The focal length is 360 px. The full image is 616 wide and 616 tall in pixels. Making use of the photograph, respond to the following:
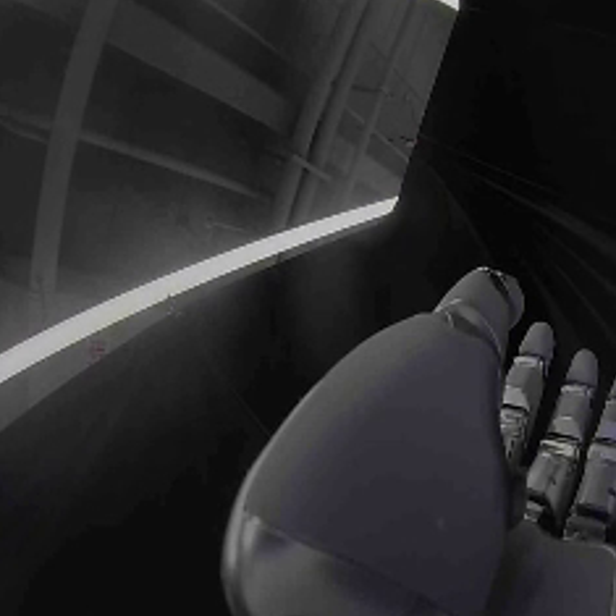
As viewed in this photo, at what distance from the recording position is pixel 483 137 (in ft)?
3.89

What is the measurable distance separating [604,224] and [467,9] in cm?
99.0

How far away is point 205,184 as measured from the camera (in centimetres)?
235.8

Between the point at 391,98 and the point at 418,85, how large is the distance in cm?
33.8

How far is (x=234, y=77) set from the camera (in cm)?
203.8

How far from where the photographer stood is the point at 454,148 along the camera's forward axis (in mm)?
1274

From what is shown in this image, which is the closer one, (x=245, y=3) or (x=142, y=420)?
(x=142, y=420)

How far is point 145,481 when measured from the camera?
2.356ft

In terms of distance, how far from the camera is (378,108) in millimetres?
2826

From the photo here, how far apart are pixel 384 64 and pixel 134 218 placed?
2.08m

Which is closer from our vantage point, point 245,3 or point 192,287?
point 192,287

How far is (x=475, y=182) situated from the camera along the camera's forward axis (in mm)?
1163

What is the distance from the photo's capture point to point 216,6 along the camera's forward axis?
74.98 inches

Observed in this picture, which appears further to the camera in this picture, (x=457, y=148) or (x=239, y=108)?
(x=239, y=108)

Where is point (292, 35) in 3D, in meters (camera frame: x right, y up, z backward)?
(-0.198, 1.471, -2.255)

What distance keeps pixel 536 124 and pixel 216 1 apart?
6.170ft

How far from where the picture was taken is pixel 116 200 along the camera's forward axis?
6.737ft

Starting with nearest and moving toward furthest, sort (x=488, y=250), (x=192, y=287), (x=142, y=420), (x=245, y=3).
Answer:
(x=142, y=420) < (x=488, y=250) < (x=192, y=287) < (x=245, y=3)

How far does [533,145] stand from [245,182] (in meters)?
1.90

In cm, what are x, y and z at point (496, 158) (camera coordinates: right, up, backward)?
(66.3, 44.6, -113.7)

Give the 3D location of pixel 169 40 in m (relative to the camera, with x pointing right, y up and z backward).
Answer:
(-0.817, 1.093, -1.728)

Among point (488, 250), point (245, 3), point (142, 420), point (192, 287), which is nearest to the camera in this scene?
point (142, 420)

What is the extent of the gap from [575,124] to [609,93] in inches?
6.16
